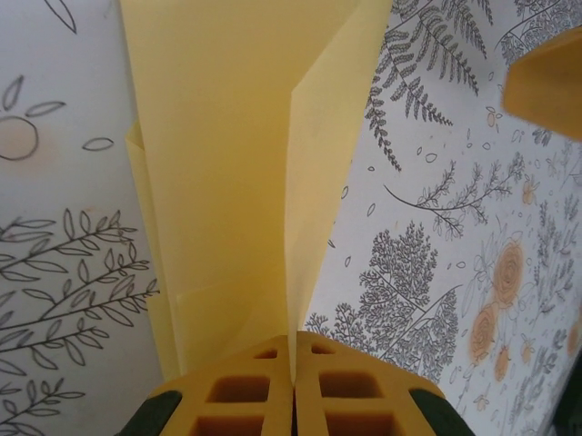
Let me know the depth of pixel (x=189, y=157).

Looks like 8.8 centimetres.

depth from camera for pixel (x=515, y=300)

I'd say 22.1 centimetres.

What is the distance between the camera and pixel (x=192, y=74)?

It's about 8.6 centimetres away.

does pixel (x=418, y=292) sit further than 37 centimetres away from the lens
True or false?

False.

